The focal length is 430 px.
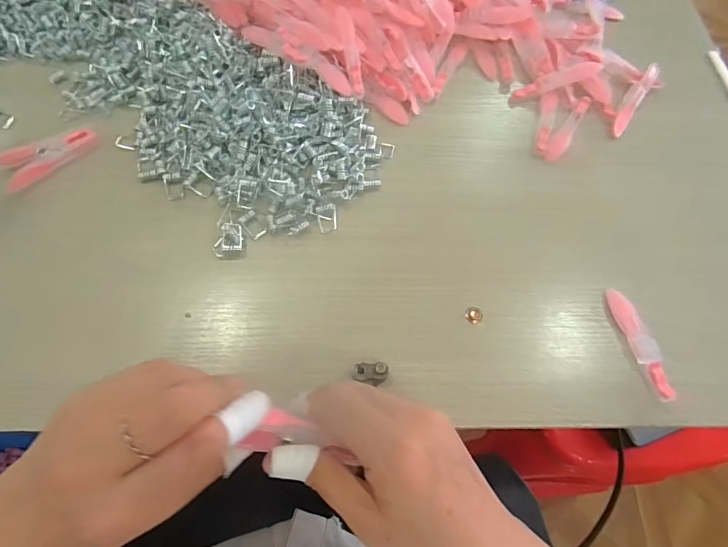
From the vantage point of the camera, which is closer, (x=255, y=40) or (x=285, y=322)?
(x=285, y=322)

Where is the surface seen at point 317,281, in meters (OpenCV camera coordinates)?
(-0.035, 0.006, 0.314)

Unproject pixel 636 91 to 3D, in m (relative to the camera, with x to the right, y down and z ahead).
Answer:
(0.233, -0.156, 0.385)

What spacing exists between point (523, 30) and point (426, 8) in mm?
93

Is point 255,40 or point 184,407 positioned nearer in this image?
point 184,407

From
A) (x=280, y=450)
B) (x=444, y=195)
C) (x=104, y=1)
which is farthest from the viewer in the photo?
(x=104, y=1)

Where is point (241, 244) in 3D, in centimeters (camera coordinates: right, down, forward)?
(-9.1, -2.1, 31.5)

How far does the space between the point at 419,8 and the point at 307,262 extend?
0.827ft

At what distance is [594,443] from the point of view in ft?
1.80

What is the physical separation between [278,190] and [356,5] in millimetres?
186

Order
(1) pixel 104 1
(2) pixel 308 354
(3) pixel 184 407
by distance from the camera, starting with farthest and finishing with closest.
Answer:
(1) pixel 104 1 > (2) pixel 308 354 > (3) pixel 184 407

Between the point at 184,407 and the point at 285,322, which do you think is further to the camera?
the point at 285,322

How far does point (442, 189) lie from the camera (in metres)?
0.35

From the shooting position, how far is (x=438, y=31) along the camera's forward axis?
0.39m

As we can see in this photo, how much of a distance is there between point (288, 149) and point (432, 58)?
6.28 inches

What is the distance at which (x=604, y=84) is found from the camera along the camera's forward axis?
0.40 m

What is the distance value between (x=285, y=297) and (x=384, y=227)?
0.305ft

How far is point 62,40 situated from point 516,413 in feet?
1.62

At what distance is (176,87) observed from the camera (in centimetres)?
35.0

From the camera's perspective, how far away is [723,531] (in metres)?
0.92

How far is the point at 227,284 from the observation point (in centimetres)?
30.1

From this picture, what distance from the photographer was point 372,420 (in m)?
0.20

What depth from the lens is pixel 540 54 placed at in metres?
0.40
